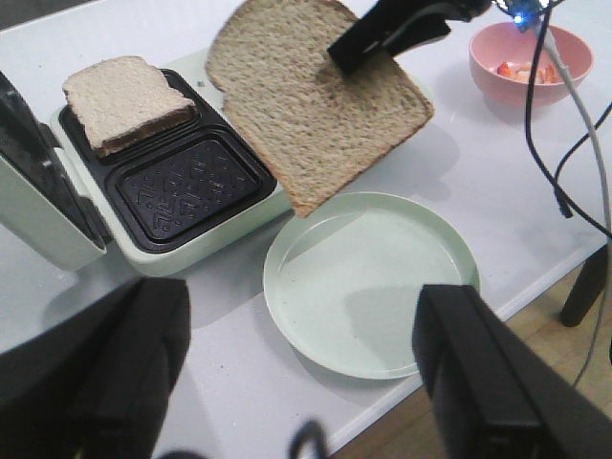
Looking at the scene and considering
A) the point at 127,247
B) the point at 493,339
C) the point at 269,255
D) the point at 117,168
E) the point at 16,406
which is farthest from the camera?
the point at 117,168

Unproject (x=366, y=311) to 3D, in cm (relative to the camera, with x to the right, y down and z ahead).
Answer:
(5.1, 8.8, 40.0)

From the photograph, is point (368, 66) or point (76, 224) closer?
point (368, 66)

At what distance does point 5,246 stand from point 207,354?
24.8cm

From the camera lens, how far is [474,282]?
40.0 cm

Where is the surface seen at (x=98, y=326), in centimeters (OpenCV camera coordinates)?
(-3.6, 2.1, 8.3)

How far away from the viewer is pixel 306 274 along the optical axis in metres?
0.424

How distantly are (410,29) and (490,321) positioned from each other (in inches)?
9.32

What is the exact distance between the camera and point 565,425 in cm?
6.9

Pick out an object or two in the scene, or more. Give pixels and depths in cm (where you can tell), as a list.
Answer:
- pink bowl (489, 57)
- slice (316, 105): 29.5 cm

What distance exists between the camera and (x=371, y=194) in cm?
46.0

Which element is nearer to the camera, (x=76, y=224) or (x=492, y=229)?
(x=76, y=224)

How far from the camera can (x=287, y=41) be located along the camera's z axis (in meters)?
0.304

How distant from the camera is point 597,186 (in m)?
0.481

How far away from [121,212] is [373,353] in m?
0.247

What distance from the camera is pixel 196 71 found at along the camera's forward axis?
1.800ft

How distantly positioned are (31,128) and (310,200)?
0.944ft

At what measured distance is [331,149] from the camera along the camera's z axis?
0.954ft
